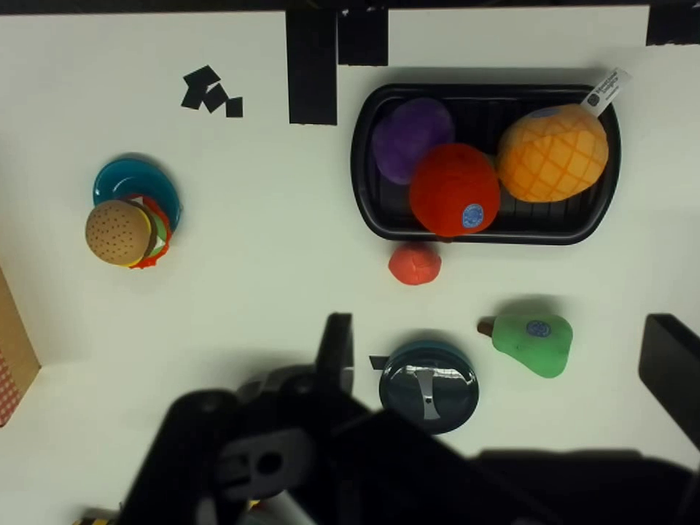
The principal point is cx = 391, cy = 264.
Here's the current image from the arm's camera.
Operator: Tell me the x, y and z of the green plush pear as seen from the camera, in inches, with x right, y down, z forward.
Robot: (5.7, 3.0, 21.4)
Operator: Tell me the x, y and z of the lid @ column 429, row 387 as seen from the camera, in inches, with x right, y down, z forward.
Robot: (1.7, 5.5, 23.6)
